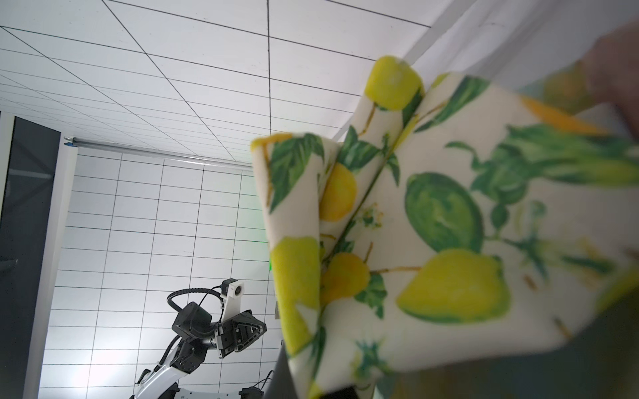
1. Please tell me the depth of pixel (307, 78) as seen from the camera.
About 30.0 cm.
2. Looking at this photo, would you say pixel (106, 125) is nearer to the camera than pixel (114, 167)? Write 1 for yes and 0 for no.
1
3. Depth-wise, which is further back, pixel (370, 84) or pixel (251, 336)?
Pixel (251, 336).
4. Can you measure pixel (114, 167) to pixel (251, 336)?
About 91.3 cm.
